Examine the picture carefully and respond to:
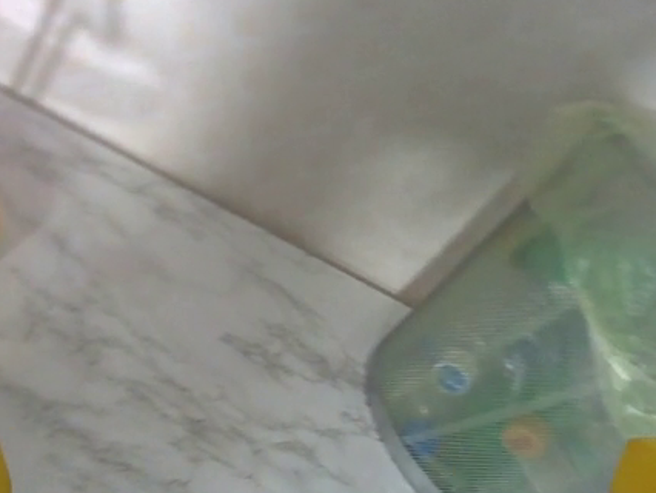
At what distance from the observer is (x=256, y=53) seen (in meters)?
0.499

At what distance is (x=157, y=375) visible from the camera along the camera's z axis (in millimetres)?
383

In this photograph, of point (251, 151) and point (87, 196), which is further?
point (251, 151)

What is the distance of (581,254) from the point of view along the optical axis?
38.7cm

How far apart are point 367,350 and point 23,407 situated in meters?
0.330

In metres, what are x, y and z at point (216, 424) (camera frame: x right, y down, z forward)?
(-0.073, 0.117, 0.387)

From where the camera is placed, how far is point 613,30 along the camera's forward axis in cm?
52.5

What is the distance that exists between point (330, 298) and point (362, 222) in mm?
89

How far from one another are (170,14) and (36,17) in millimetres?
101

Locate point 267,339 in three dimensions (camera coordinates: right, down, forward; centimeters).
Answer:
(-4.9, 7.6, 48.5)

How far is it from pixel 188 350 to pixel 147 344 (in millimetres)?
33

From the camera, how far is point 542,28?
516 millimetres

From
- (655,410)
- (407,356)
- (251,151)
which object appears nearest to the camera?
(655,410)

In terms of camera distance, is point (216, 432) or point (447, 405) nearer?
point (216, 432)

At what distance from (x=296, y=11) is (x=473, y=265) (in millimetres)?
245

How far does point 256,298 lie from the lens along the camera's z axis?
0.514 metres

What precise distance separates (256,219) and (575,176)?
0.306 metres

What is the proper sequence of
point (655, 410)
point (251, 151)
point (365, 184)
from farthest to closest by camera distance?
point (365, 184) → point (251, 151) → point (655, 410)

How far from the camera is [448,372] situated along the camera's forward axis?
45.9 cm

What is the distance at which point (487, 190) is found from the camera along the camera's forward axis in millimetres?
622

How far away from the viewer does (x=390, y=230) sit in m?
0.639

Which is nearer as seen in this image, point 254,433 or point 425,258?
point 254,433

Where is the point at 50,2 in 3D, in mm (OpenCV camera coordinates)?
(-209, -184, 453)
